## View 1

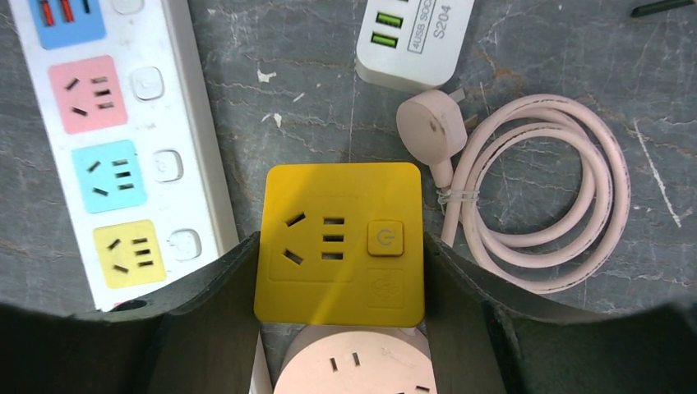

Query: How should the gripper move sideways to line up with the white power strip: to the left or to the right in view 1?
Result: left
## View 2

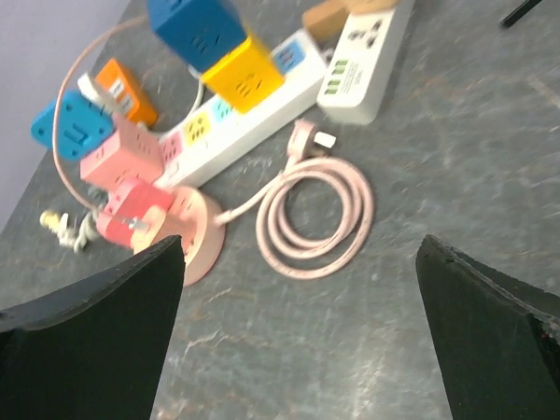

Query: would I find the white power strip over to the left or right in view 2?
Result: right
